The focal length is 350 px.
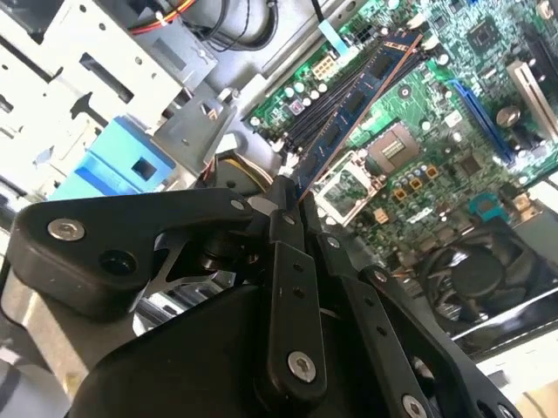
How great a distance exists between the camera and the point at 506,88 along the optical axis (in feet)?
1.001

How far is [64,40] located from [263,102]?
7.13 inches

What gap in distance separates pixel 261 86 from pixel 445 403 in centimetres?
29.0

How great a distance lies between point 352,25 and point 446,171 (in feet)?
0.561

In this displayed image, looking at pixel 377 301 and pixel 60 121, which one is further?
pixel 60 121

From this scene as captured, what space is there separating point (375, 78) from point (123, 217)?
10.9cm

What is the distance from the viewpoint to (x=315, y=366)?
0.064 m

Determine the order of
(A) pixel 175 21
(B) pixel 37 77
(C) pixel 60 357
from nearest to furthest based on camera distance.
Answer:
(C) pixel 60 357
(B) pixel 37 77
(A) pixel 175 21

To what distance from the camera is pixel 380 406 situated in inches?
2.50

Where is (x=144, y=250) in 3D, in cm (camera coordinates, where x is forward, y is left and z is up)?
(7.4, 2.9, -0.9)

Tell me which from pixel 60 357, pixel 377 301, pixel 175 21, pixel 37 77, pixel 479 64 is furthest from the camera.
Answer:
pixel 479 64

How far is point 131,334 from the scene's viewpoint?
0.067 metres

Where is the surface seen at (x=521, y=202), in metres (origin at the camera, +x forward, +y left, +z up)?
(0.335, -0.239, 0.006)

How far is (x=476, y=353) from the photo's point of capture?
266 mm

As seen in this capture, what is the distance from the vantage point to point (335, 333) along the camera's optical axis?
0.275 feet

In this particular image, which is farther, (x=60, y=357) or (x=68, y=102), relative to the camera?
(x=68, y=102)

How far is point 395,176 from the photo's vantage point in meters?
0.352

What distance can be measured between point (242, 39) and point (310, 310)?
0.948ft

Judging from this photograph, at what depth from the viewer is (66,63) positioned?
0.168 m

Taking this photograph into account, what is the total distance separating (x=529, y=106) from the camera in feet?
1.004

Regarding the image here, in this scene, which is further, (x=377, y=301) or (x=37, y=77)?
(x=37, y=77)

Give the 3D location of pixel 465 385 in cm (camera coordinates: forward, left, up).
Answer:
(8.0, -4.4, -4.1)

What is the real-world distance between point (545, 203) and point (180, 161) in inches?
13.31
